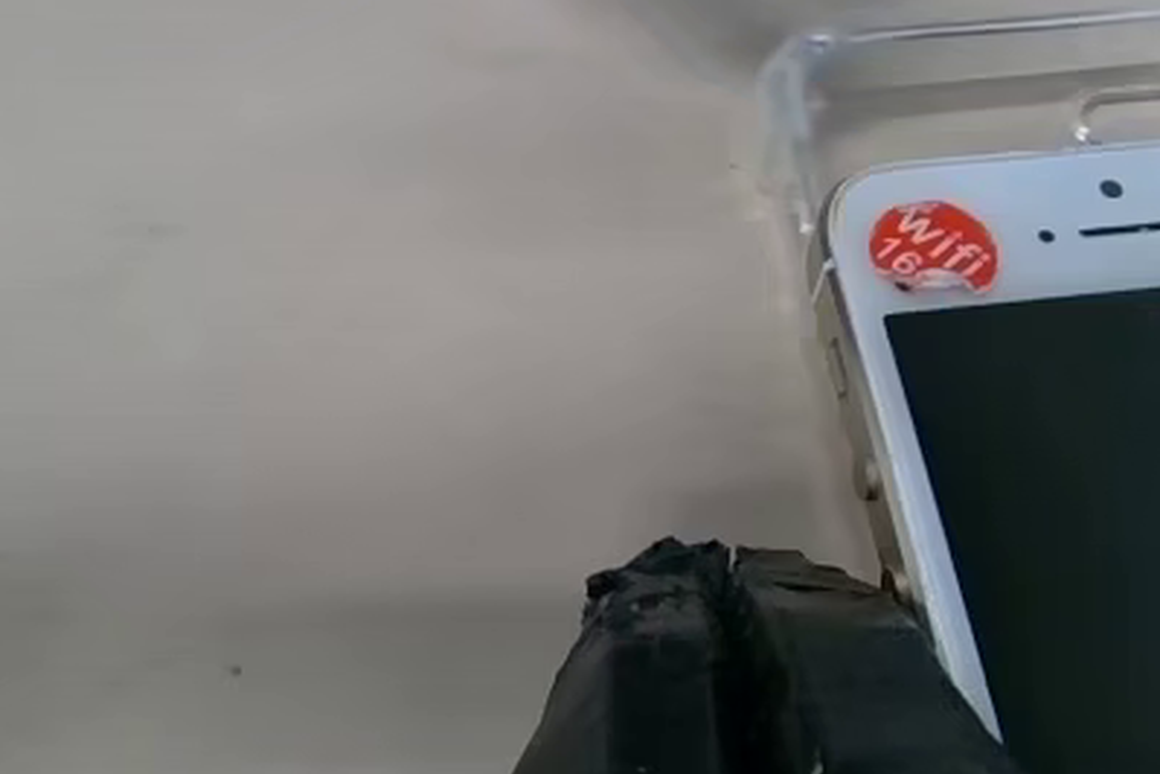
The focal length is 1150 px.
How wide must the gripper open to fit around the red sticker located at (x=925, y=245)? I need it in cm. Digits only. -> 1.2
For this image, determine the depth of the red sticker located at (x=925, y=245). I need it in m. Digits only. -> 0.101
